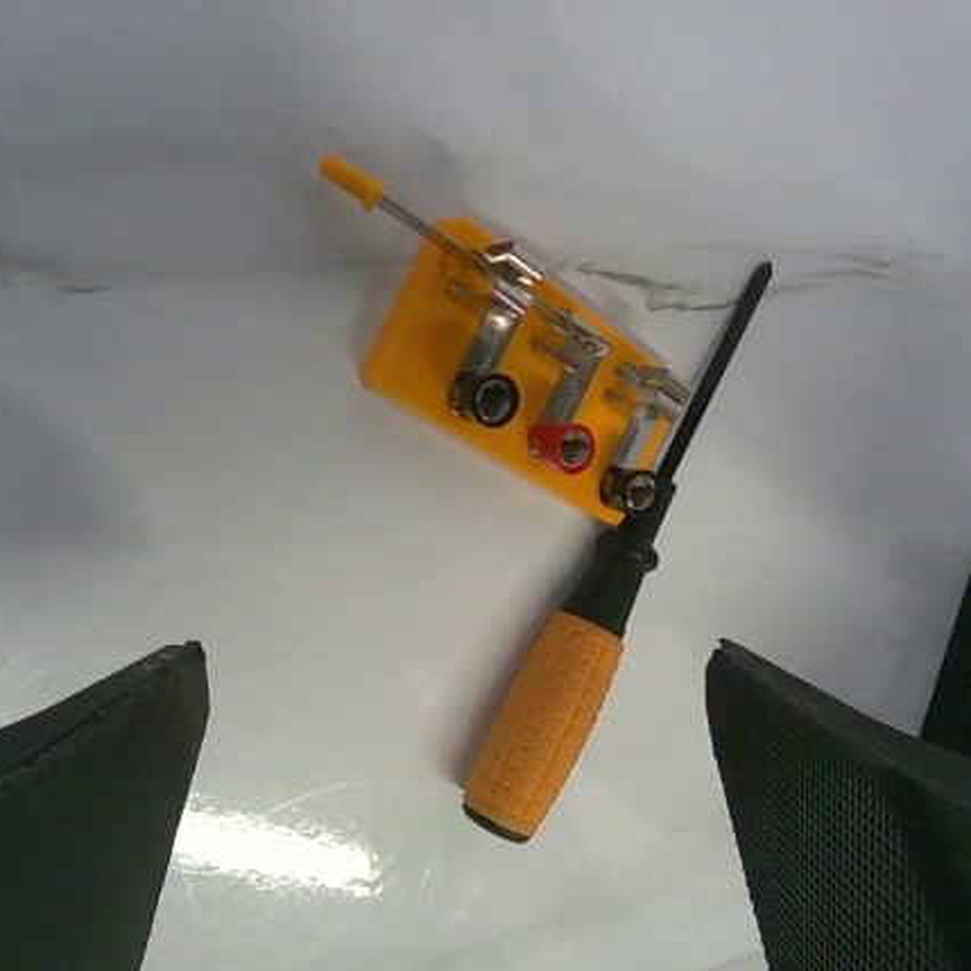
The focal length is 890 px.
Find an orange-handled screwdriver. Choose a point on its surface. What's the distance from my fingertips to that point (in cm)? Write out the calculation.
Where the fingertips would meet: at (417, 653), depth ≈ 15.0 cm
Orange-handled screwdriver: at (548, 714), depth ≈ 21.2 cm
Forward = object depth - fingertip depth = 21.2 - 15.0 = 6.2 cm
Right of the fingertips ≈ 2.9 cm
Down from the fingertips ≈ 2.2 cm
Distance = √(forward² + right² + down²) = √(6.2² + 2.9² + 2.2²) = 7.2 cm
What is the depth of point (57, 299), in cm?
15.4
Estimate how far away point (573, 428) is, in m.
0.19
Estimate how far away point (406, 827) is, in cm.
22.2
